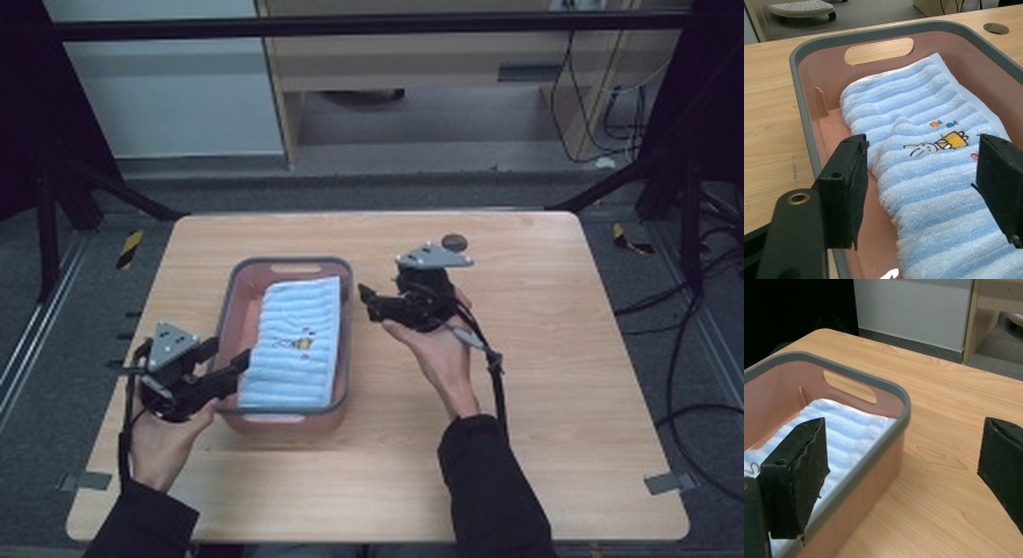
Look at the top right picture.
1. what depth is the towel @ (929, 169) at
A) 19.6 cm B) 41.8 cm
A) 19.6 cm
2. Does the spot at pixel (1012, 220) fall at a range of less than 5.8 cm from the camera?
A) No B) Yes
A) No
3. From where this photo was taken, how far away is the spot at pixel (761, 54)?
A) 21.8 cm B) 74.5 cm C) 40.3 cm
C) 40.3 cm
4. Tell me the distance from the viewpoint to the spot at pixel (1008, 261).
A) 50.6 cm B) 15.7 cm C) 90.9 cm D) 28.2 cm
B) 15.7 cm
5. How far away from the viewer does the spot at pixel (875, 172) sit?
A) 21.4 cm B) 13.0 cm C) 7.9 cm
A) 21.4 cm
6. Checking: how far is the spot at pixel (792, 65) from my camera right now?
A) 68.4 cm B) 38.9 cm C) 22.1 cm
C) 22.1 cm
